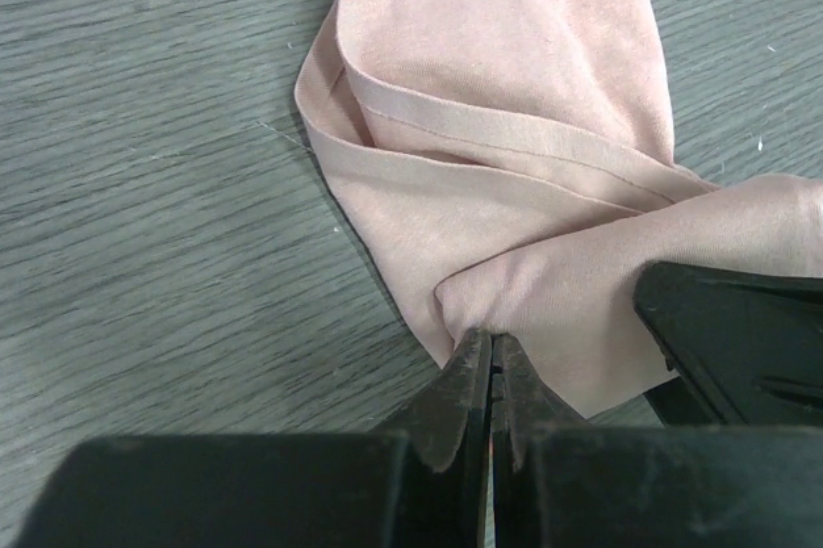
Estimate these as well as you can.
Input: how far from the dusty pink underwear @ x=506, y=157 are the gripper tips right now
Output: That's about 4.9 centimetres.
